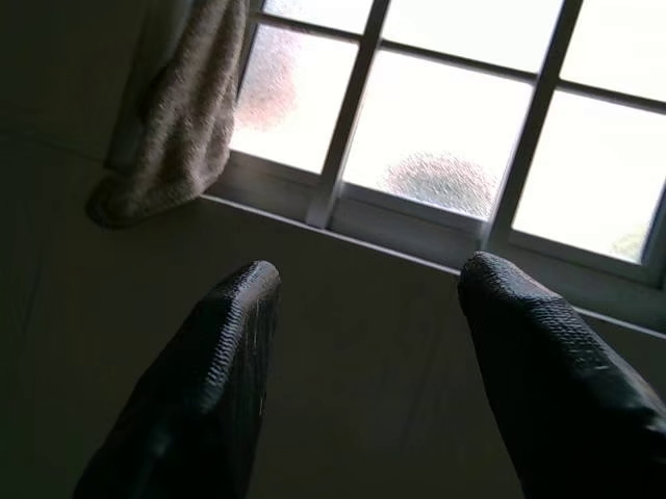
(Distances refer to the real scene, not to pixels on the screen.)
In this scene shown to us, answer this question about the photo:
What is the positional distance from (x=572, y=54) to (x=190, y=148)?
1.355 ft

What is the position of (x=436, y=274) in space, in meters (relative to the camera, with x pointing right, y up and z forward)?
(0.088, -0.026, 0.361)

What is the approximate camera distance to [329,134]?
483 millimetres

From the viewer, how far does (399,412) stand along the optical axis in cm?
35.5

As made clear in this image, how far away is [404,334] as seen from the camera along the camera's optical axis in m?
0.360

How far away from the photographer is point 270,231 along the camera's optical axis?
1.265ft

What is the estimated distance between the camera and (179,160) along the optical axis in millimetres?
372

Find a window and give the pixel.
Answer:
[457, 114]

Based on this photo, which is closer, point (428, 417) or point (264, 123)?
point (428, 417)

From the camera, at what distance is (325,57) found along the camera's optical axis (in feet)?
1.607

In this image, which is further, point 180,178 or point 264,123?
point 264,123

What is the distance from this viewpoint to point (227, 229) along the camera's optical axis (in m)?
0.390

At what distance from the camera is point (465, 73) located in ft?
1.539

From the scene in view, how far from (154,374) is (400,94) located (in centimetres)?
47.0

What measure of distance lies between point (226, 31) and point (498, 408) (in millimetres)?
437

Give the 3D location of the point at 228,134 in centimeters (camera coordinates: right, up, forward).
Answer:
(-10.7, 11.3, 43.1)

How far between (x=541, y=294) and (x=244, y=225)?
0.337 m
